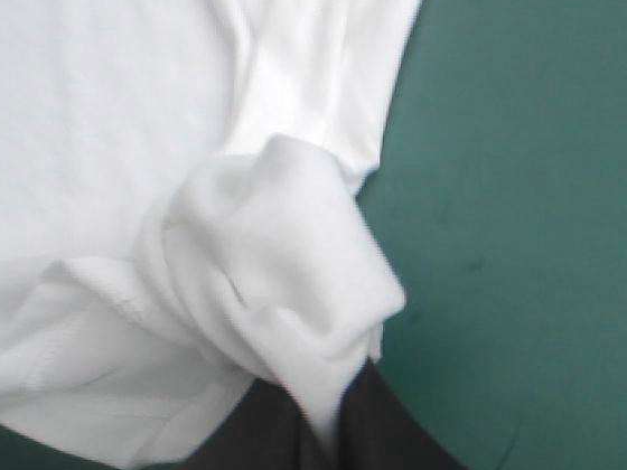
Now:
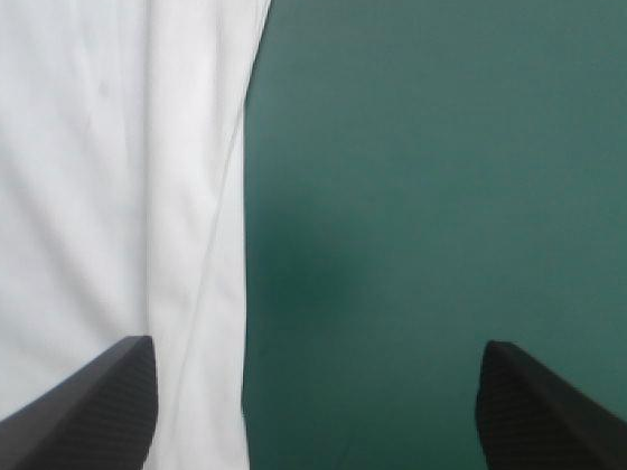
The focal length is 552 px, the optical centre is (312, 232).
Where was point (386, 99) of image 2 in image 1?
[579, 53]
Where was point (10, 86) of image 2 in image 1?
[186, 29]
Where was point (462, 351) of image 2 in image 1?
out of view
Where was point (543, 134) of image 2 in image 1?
out of view
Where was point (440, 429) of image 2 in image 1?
[624, 450]
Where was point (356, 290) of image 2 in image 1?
[527, 268]
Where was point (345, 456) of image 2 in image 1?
[501, 465]
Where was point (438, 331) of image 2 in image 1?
out of view
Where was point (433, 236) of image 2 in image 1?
out of view
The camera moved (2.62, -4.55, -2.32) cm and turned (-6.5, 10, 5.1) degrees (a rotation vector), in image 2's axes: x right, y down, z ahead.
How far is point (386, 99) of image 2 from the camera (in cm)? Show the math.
Match in image 1: (579, 53)
Lens distortion: small
With the camera's turn undone = (579, 53) rotated by (6.5, -10, -5.1) degrees = (459, -24)
Shift in y = -24 - 99 = -123 px
Pixels from centre = -24 - 232 = -256 px
Depth = (focal length * move down - pixels from centre * move ahead) / shift = (552 * (-4.55) - (-256) * (-2.32)) / (-123) = (-2511.6 - 593.92) / (-123) = -3105.52 / (-123) = 25.2 cm
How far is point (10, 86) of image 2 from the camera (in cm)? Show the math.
Match in image 1: (186, 29)
Lens distortion: small
With the camera's turn undone = (186, 29) rotated by (6.5, -10, -5.1) degrees = (47, -43)
Shift in y = -43 - 86 = -129 px
Pixels from centre = -43 - 232 = -275 px
Depth = (focal length * move down - pixels from centre * move ahead) / shift = (552 * (-4.55) - (-275) * (-2.32)) / (-129) = (-2511.6 - 638) / (-129) = -3149.6 / (-129) = 24.4 cm
